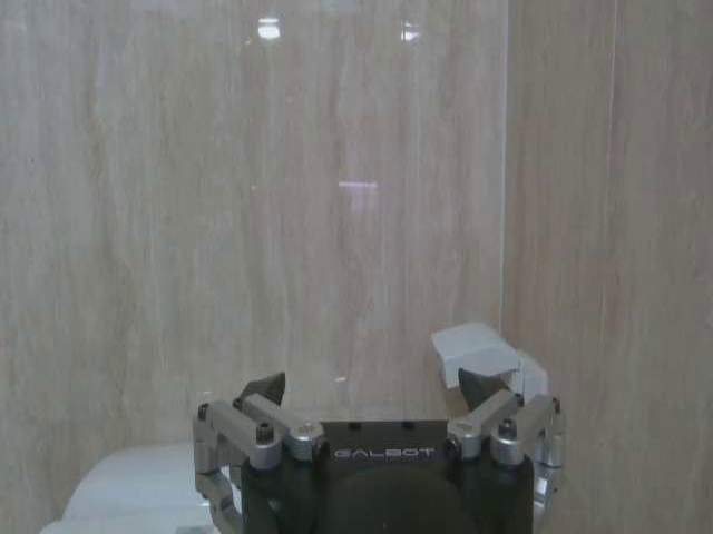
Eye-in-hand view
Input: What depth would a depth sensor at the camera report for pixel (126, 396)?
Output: 22.7 inches
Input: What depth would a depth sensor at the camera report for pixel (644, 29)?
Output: 13.0 inches
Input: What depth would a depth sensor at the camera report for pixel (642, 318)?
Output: 13.5 inches
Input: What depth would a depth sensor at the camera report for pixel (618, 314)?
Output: 14.7 inches
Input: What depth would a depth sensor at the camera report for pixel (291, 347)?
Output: 23.1 inches
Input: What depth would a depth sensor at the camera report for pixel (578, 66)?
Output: 16.7 inches
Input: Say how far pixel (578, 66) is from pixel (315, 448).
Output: 18.4 inches
